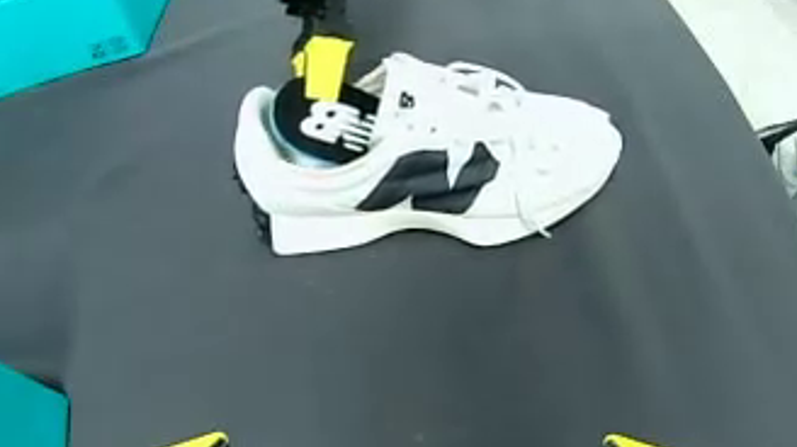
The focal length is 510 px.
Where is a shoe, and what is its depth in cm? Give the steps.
Location: (475, 159)
Edges: (425, 63), (431, 228)
Size in the image = sqrt((431 - 425)^2 + (228 - 63)^2) = 165 px
Real size: about 11.6 cm
Depth = focal length * real size / size in the image = 510 * 11.6 / 165 = 35.9 cm
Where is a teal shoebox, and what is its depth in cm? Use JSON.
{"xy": [42, 18], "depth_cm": 42.6}
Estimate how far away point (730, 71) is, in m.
1.62
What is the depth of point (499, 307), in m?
0.36
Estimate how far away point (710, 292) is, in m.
0.36
